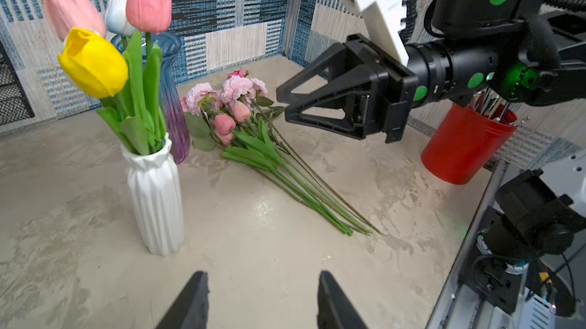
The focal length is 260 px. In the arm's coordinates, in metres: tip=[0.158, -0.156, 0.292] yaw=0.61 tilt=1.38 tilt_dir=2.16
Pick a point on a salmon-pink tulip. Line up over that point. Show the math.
Salmon-pink tulip: pixel (149, 1)
Spot straight below the gripper: below the image
Gap right in the image: about -0.092 m
Gap up in the image: about 0.173 m
Image right, in the arm's axes = (cos(yaw), sin(yaw)) = (cos(0.61), sin(0.61)) = (0.820, 0.573)
Image up, in the arm's axes = (-sin(yaw), cos(yaw)) = (-0.573, 0.820)
Move = gap right * image right + gap up * image up = -0.092 * (0.820, 0.573) + 0.173 * (-0.573, 0.820) = (-0.175, 0.089) m
Goal = tip + move = (0.158, -0.156) + (-0.175, 0.089) = (-0.017, -0.067) m
Length of the move = sqrt((-0.175)^2 + 0.089^2) = 0.196 m
Lined up before the move (within 0.02 m)? 0.196 >= 0.02, so no
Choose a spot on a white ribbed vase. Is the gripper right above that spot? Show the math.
White ribbed vase: pixel (151, 174)
Spot straight below the gripper: below the image
Gap right in the image: about -0.112 m
Gap up in the image: about 0.161 m
Image right, in the arm's axes = (cos(yaw), sin(yaw)) = (cos(0.61), sin(0.61)) = (0.820, 0.573)
Image up, in the arm's axes = (-sin(yaw), cos(yaw)) = (-0.573, 0.820)
Move = gap right * image right + gap up * image up = -0.112 * (0.820, 0.573) + 0.161 * (-0.573, 0.820) = (-0.184, 0.068) m
Goal = tip + move = (0.158, -0.156) + (-0.184, 0.068) = (-0.026, -0.088) m
Length of the move = sqrt((-0.184)^2 + 0.068^2) = 0.196 m
Lined up (within 0.02 m)? 0.196 >= 0.02, so no
